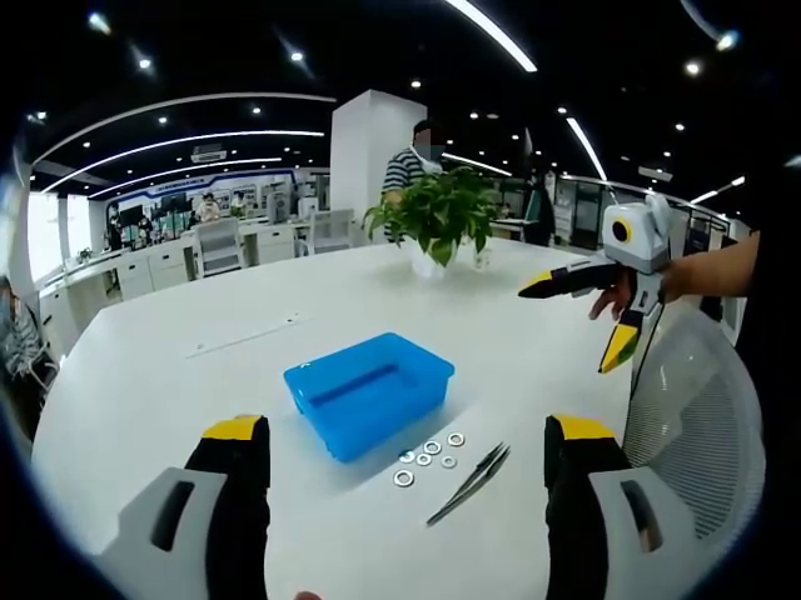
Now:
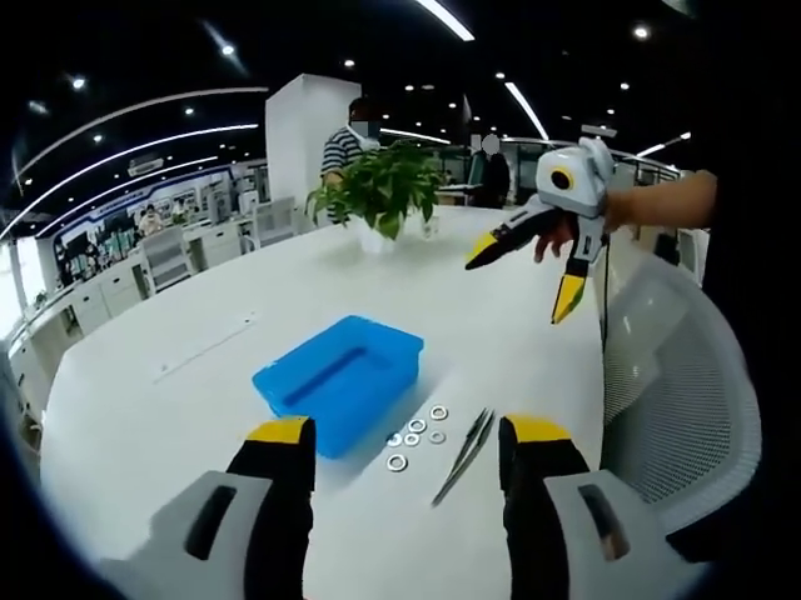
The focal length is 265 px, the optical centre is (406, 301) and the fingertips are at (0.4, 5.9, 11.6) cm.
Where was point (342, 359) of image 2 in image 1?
[374, 372]
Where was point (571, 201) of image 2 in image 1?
[629, 255]
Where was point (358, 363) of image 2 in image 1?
[389, 378]
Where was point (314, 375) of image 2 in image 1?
[344, 382]
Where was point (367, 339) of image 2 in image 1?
[401, 357]
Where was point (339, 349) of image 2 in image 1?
[373, 362]
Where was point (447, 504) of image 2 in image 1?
[444, 525]
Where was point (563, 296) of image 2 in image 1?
[614, 346]
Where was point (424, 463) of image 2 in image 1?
[431, 483]
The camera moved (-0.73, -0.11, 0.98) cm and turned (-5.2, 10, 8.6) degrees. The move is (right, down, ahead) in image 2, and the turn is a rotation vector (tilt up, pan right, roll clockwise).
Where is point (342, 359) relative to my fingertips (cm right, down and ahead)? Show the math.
In image 1: (374, 372)
Lens distortion: small
With the camera's turn undone = (374, 372) rotated by (5.2, -10, -8.6) degrees = (336, 356)
Parallax in x = 336 - 342 = -6 px, too small to triangulate
Depth by eye ≈ 34.7 cm
Right of the camera ≈ -8.7 cm
Down from the camera ≈ 7.9 cm
From the fingertips = (right, down, depth) - fingertips = (-8.7, 7.9, 34.7) - (0.4, 5.9, 11.6) = (-9.1, 2.0, 23.1) cm
If I closed now, would that point be between the fingertips? no
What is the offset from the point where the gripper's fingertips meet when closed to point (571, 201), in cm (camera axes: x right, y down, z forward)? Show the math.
In image 1: (629, 255)
Lens distortion: too large to triangulate
Depth by eye ≈ 22.5 cm
Right of the camera ≈ 17.4 cm
Down from the camera ≈ -10.5 cm
From the fingertips = (right, down, depth) - fingertips = (17.4, -10.5, 22.5) - (0.4, 5.9, 11.6) = (17.0, -16.4, 10.9) cm
If I closed now, would that point be between the fingertips? no
